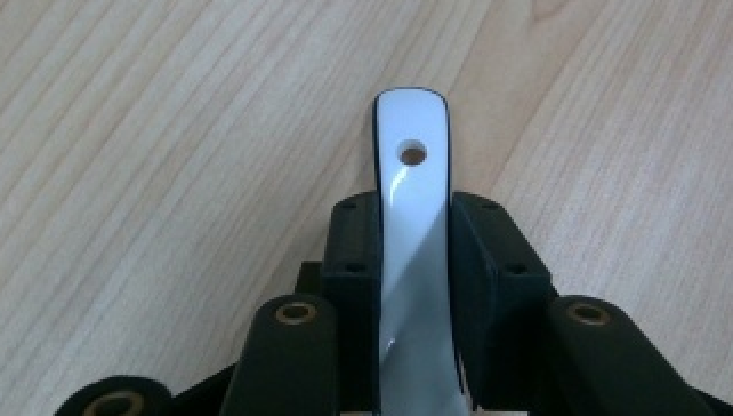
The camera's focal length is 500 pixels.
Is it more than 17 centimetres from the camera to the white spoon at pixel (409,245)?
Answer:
no
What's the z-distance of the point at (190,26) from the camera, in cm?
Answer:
12.8 centimetres
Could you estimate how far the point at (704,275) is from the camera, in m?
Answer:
0.114 metres
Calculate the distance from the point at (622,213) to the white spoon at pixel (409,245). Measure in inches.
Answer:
2.2 inches
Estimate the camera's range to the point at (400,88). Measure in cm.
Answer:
11.7 centimetres
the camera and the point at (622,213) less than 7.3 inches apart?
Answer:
yes
